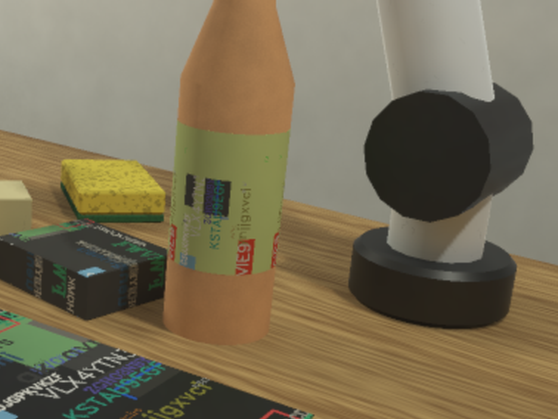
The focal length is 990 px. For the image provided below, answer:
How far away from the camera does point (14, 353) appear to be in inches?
16.96

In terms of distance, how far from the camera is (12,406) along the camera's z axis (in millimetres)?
384

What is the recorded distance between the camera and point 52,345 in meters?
0.443

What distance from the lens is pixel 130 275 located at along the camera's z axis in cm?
55.6

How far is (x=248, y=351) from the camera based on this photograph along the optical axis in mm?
523

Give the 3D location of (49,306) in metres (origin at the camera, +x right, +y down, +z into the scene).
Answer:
(-0.131, 0.055, 0.553)

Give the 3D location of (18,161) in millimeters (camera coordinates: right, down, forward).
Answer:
(-234, -44, 871)

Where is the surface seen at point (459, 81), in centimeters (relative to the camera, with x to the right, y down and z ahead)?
(10.0, -7.2, 57.3)

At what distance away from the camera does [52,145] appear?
94.7cm

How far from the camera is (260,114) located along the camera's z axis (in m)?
0.498

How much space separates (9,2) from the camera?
4.317ft

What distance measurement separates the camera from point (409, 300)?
582 mm
